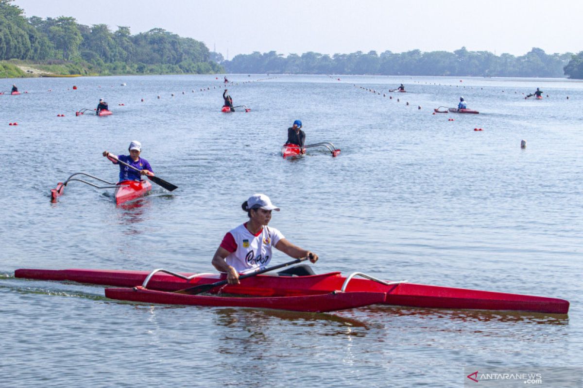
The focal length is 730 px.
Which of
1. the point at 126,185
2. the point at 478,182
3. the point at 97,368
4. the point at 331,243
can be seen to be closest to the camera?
the point at 97,368

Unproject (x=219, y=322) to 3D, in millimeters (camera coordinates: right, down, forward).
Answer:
(-1129, 2019, 11375)

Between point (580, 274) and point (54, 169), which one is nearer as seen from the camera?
point (580, 274)

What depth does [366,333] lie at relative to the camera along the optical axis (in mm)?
10938

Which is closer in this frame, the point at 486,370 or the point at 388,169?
the point at 486,370

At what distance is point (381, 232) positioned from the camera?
1805 cm

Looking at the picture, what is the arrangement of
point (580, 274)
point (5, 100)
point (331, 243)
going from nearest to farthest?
1. point (580, 274)
2. point (331, 243)
3. point (5, 100)

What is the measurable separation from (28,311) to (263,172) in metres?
17.8

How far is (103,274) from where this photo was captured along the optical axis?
13.2 m

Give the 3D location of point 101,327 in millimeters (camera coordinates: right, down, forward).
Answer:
(-2915, 2044, 11141)

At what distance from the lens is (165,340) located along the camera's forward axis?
34.5 feet

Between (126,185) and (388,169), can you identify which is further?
(388,169)

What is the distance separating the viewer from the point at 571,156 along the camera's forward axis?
35.4 metres

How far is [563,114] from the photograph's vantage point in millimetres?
67875

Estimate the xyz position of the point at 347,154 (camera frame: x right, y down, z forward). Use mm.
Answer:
(2724, -1939, 35594)

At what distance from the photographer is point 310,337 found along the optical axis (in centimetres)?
1075

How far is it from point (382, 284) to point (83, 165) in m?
22.2

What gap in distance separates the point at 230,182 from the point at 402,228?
9.42 metres

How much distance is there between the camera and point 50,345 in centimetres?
1023

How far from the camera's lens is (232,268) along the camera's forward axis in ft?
37.0

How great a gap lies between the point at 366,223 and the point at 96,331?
9583mm

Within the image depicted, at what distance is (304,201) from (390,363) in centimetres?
1317

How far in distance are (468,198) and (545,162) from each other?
1172cm
